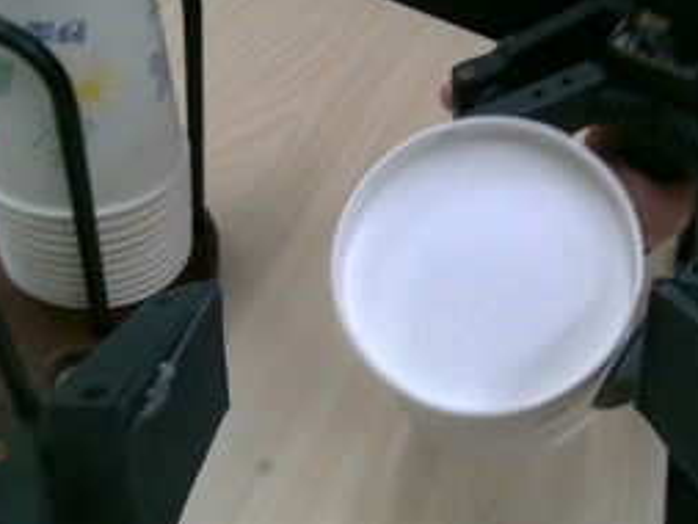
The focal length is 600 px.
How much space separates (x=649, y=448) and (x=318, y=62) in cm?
31.0

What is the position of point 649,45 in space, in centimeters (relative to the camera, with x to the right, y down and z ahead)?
(9.1, -6.5, 17.7)

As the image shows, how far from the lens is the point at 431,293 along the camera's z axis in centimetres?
10.7

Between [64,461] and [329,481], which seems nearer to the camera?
[64,461]

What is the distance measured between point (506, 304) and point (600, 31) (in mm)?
136

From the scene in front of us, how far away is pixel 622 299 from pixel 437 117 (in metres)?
0.317

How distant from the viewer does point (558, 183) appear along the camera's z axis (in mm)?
103

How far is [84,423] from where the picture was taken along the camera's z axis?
6.5 centimetres

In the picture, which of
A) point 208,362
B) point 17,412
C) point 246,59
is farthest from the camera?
point 246,59

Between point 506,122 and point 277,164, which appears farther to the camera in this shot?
point 277,164

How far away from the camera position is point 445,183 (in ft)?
0.361

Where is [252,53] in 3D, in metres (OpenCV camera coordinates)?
(-0.063, -0.138, 0.403)

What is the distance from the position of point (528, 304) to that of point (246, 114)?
0.287 m

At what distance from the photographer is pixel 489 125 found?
0.107 metres

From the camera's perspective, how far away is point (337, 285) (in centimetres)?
10.9

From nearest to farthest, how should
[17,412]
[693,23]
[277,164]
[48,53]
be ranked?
[48,53], [693,23], [17,412], [277,164]

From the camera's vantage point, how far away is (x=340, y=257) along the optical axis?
111 mm

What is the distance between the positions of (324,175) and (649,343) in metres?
0.259

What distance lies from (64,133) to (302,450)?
135mm

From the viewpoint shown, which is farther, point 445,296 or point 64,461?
point 445,296

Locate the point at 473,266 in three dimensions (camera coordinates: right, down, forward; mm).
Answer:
(22, 1, 107)

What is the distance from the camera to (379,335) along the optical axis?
106 mm

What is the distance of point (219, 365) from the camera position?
0.097 metres
